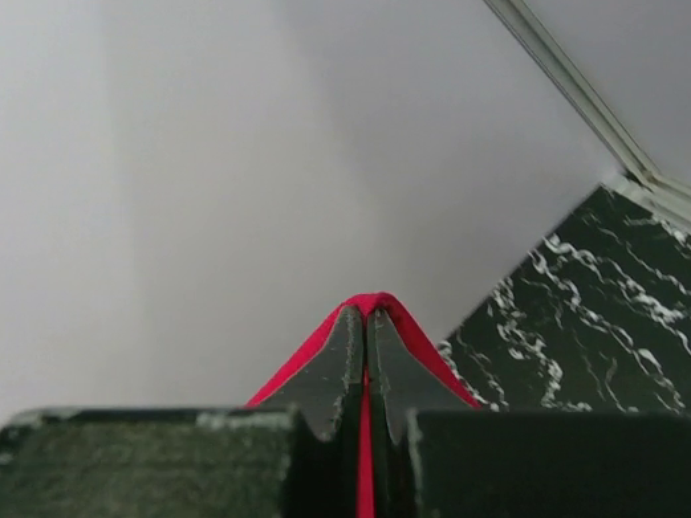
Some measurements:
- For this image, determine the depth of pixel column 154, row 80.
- about 619 millimeters
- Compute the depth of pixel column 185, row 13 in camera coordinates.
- about 592 millimeters
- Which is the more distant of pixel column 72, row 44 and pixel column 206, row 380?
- pixel column 206, row 380
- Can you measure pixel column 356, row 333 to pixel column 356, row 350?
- about 13 millimeters
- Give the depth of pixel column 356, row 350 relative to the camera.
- about 111 millimeters
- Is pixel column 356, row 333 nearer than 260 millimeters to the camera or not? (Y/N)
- Y
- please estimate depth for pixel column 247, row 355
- about 838 millimeters
